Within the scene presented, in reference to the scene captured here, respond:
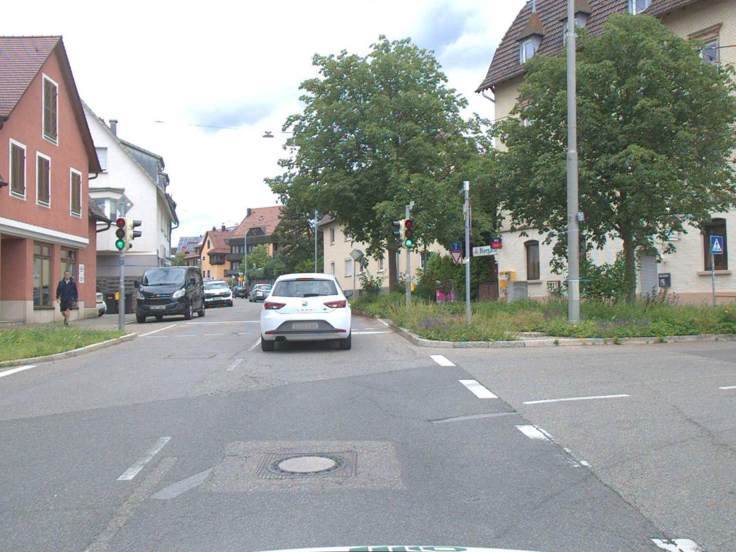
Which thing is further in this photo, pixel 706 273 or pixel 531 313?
pixel 706 273

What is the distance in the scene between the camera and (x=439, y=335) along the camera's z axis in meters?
14.9

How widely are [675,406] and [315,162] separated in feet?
74.8

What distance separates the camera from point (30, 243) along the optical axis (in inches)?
960

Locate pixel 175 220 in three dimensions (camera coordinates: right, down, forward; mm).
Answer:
(-13618, -3742, 52379)

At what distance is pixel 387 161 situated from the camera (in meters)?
30.0

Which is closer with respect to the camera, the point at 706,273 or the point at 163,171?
the point at 706,273

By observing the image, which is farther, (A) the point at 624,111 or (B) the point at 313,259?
(B) the point at 313,259

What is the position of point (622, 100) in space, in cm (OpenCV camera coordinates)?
(680, -447, 1984)

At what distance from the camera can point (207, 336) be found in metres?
18.2

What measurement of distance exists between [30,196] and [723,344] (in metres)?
20.6

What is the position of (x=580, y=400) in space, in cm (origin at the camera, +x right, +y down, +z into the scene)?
(240, 133, 837)

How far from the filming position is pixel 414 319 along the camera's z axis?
666 inches

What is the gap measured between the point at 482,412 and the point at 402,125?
21.5 metres

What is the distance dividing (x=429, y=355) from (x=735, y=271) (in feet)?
63.7

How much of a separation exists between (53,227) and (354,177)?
36.0 feet

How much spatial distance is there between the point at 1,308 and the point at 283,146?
13.1 metres

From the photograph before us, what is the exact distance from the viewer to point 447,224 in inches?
1069

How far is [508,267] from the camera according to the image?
38505mm

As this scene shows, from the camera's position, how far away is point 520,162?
2034 centimetres

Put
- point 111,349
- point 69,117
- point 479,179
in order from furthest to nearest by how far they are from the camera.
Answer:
1. point 69,117
2. point 479,179
3. point 111,349

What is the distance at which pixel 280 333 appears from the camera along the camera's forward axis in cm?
1327

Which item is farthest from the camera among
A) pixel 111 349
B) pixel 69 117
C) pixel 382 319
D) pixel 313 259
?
pixel 313 259
